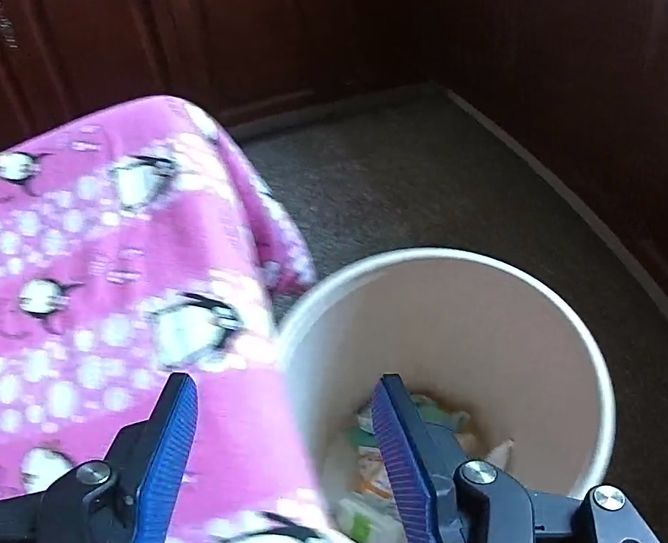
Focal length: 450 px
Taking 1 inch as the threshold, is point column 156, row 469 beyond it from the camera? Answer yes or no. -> yes
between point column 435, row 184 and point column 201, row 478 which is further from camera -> Point column 435, row 184, I'd say.
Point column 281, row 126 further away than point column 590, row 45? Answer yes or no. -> yes
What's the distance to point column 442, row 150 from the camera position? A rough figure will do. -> 50 inches or so.
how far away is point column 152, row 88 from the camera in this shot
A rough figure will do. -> The camera is 43 inches from point column 152, row 88.
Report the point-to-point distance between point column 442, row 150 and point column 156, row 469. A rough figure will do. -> Looks like 51 inches.
